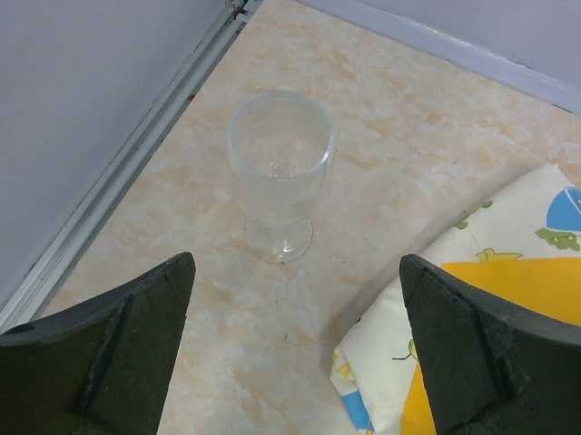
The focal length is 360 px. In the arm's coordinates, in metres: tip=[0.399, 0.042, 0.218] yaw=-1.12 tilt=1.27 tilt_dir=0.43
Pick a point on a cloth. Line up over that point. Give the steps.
Cloth: pixel (531, 219)
Spot straight below the gripper: (287, 320)
Error right in the image ~ 0.226 m
Error up in the image ~ 0.086 m
Image right, in the arm's axes = (cos(yaw), sin(yaw)) = (cos(-1.12), sin(-1.12)) = (0.436, -0.900)
Image up, in the arm's axes = (-sin(yaw), cos(yaw)) = (0.900, 0.436)
Move = error right * image right + error up * image up = 0.226 * (0.436, -0.900) + 0.086 * (0.900, 0.436) = (0.176, -0.166) m
Goal = tip + move = (0.399, 0.042) + (0.176, -0.166) = (0.575, -0.124) m
Length of the move = sqrt(0.176**2 + (-0.166)**2) = 0.242 m
Already lined up (within 0.02 m)? 0.242 >= 0.02, so no
